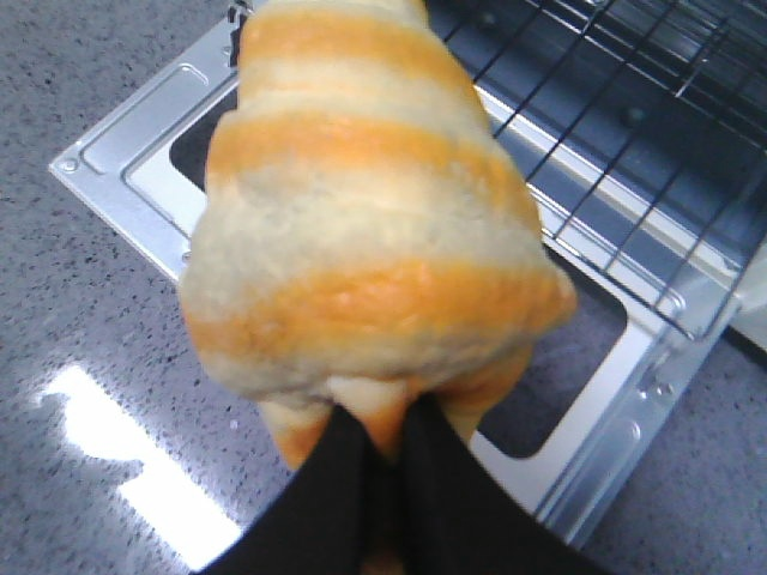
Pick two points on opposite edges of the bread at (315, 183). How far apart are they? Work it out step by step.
Actual span ~ 7.5 cm
Endpoints: (241, 42), (426, 392)
Apparent span = sqrt((426 - 241)**2 + (392 - 42)**2) = 396 px
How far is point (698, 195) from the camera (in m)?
0.29
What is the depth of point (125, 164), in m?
0.28
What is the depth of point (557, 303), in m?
0.12
